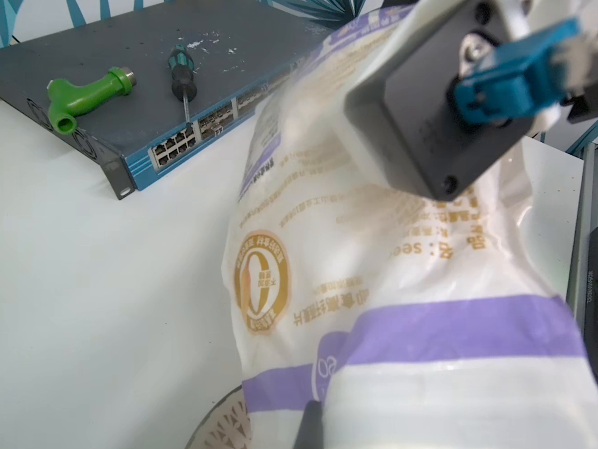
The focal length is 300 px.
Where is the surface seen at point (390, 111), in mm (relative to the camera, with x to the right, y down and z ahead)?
(19, -22, 63)

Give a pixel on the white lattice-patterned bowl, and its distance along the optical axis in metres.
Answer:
(211,444), 0.170 metres

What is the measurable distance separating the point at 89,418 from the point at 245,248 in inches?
7.19

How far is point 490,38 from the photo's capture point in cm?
6.3

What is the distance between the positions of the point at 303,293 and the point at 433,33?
86 mm

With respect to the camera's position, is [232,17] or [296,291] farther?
[232,17]

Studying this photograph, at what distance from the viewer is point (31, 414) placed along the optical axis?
218mm

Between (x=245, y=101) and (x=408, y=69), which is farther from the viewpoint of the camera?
(x=245, y=101)

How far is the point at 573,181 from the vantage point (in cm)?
41.2

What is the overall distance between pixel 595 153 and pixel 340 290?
60.2cm

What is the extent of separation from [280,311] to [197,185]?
27.6 cm

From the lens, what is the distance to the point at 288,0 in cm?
67.5

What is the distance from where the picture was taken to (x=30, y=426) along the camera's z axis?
213 mm

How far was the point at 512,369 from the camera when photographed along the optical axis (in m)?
0.071

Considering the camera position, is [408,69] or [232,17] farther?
[232,17]

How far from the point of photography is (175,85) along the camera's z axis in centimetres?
37.5

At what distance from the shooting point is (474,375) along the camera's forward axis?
73 millimetres

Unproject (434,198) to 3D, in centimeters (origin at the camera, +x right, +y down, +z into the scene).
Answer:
(3.2, -0.6, 6.9)
